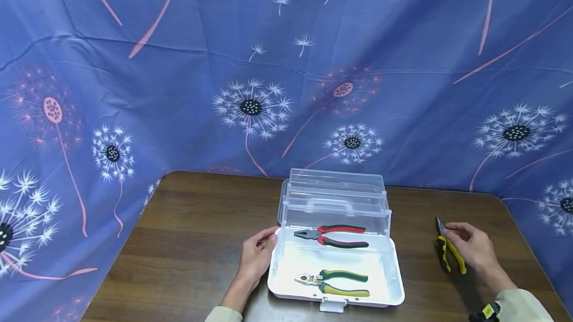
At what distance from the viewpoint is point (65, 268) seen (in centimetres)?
47.5

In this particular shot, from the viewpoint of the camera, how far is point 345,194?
75.8 cm

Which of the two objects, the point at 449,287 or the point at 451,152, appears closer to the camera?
the point at 449,287

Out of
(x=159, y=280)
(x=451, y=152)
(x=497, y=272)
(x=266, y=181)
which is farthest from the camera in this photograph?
(x=266, y=181)

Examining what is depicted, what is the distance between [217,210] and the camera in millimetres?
734

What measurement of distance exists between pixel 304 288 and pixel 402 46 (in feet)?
1.841

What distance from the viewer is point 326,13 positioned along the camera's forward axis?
1.449 ft

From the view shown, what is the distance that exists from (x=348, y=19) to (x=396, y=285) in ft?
1.852

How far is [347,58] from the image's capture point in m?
0.488

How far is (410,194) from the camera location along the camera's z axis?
33.29 inches

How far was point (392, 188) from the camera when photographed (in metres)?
0.857

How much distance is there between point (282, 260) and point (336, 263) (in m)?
0.128

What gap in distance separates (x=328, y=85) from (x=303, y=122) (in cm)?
12.6

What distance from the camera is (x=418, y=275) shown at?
63.3cm

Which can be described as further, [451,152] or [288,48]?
[451,152]

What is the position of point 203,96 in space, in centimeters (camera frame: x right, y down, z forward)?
(-18.2, -15.4, 59.0)

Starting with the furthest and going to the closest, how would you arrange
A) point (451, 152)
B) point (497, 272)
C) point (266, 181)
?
point (266, 181)
point (451, 152)
point (497, 272)

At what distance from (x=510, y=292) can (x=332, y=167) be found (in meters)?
0.458

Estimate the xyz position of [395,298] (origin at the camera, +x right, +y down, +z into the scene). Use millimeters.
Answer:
(217, 302, 538)

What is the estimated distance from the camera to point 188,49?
1.627ft

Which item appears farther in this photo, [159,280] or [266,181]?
[266,181]

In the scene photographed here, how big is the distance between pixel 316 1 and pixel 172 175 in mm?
682

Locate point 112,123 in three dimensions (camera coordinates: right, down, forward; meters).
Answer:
(-0.377, -0.091, 0.590)
